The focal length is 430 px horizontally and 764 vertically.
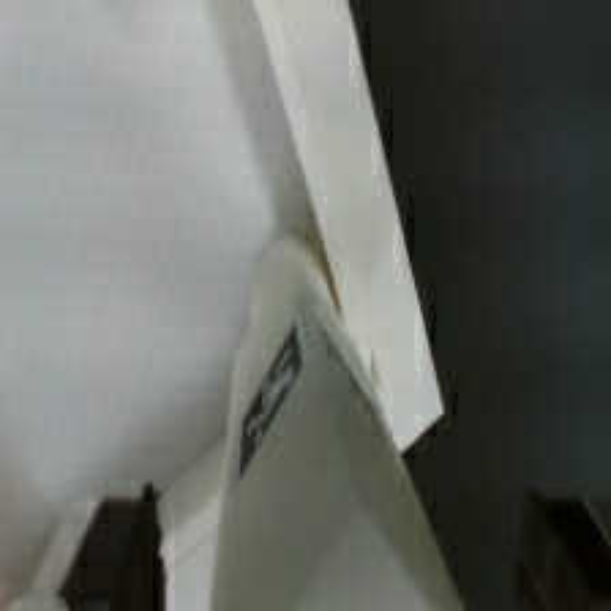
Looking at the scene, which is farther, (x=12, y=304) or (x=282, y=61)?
(x=12, y=304)

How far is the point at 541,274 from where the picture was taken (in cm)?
20.6

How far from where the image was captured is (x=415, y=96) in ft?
0.60

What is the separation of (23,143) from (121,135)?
36mm

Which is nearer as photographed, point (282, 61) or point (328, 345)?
point (328, 345)

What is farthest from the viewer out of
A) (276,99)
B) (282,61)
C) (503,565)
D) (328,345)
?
(503,565)

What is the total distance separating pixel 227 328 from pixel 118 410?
0.05 metres

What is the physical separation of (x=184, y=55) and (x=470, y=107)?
120 mm

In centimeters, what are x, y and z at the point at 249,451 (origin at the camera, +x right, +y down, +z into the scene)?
(-1.4, 1.9, 9.7)

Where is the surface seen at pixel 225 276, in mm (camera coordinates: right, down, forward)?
(-37, -6, 185)

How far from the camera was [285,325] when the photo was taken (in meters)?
0.12

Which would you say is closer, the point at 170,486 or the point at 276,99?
the point at 276,99

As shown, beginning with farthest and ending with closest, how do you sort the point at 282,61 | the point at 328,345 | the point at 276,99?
the point at 276,99
the point at 282,61
the point at 328,345

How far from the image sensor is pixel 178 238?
18.0 cm

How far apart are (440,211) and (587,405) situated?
0.343ft

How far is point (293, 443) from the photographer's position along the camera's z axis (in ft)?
0.26

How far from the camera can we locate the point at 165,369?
19.0cm

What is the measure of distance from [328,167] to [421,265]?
0.210ft

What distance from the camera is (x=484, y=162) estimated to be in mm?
192

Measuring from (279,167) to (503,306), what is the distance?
0.11 meters

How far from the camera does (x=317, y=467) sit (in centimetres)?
6.6

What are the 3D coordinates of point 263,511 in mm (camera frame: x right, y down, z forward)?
(-8, 21, 76)

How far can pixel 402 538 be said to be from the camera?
61 mm
